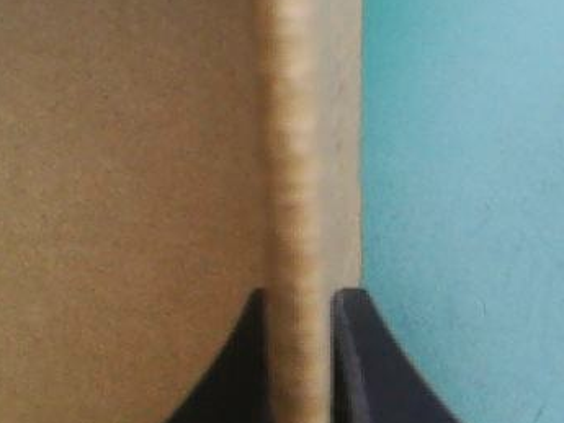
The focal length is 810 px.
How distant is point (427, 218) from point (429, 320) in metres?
0.057

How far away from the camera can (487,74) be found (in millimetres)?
475

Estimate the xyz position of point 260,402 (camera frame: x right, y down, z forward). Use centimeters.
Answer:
(-0.2, 2.0, 8.9)

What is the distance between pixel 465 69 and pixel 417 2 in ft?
0.184

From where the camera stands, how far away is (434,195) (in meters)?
0.457

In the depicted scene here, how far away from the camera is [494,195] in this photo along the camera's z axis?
1.480ft

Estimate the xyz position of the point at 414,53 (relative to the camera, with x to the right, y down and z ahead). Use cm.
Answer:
(8.1, -9.7, 48.8)

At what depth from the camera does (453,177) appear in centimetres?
45.9

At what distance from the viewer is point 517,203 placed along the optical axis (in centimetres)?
44.8

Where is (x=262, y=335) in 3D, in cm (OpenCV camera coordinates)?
(-0.2, 1.5, 10.2)

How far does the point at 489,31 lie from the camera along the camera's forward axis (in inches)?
19.04

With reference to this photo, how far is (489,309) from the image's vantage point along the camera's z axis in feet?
1.420

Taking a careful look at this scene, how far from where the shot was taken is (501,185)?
1.485 feet

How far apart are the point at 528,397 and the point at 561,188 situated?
11.4cm

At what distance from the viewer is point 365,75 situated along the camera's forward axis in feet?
1.601
